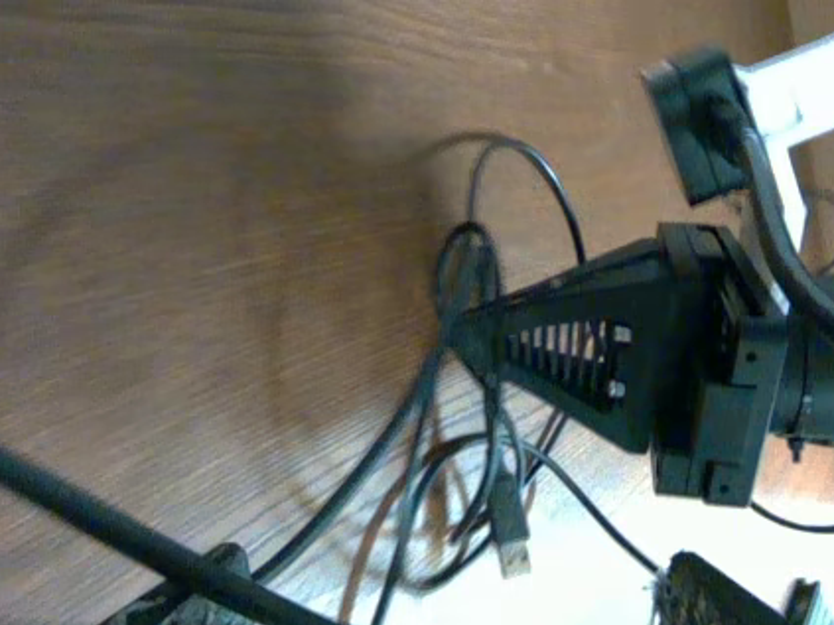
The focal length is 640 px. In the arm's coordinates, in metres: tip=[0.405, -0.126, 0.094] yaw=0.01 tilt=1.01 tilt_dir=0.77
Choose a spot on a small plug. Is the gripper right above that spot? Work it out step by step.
Small plug: pixel (505, 511)
Spot straight below the gripper: (161, 531)
Offset right in the picture ≈ 0.131 m
Offset up in the picture ≈ 0.000 m
Picture right, in the arm's axes = (cos(yaw), sin(yaw)) = (cos(0.01), sin(0.01)) = (1.000, 0.010)
Picture up, in the arm's axes = (-sin(yaw), cos(yaw)) = (-0.010, 1.000)
Move = offset right · picture right + offset up · picture up = 0.131 · (1.000, 0.010) + 0.000 · (-0.010, 1.000) = (0.131, 0.001) m
Goal = tip + move = (0.405, -0.126) + (0.131, 0.001) = (0.536, -0.125) m
Length of the move = √(0.131² + 0.001²) = 0.131 m
Lined up (within 0.02 m)? 0.131 ≥ 0.02, so no
